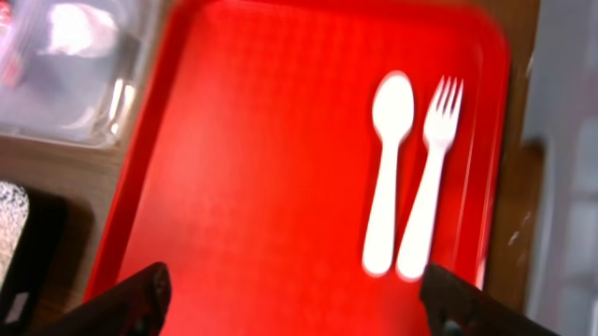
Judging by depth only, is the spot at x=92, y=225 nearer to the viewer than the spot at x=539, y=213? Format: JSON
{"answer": false}
